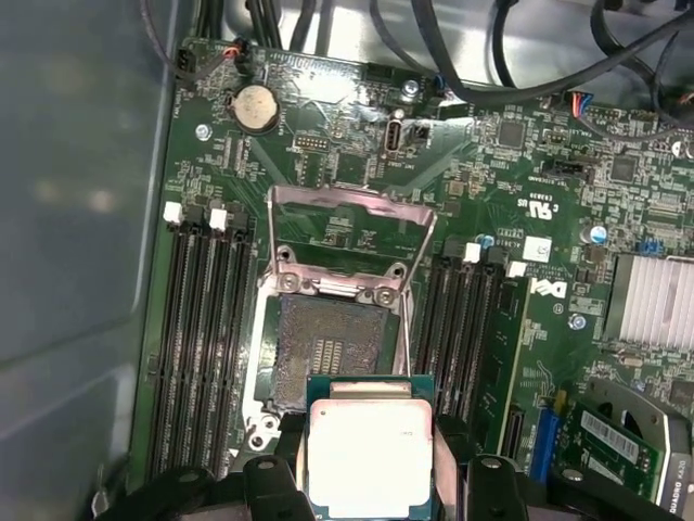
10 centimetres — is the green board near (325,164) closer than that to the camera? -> No.
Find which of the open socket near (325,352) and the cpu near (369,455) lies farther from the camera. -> The open socket.
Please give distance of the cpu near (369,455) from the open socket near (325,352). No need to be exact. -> ~7 centimetres.
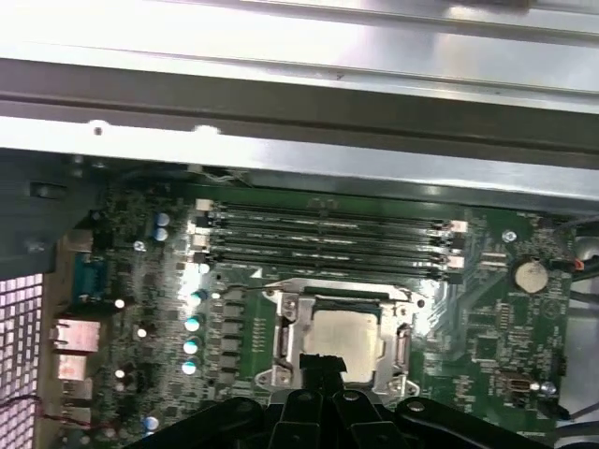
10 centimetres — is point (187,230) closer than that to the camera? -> No.
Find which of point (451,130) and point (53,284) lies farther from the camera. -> Point (53,284).
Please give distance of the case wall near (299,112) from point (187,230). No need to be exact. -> ~17 centimetres.
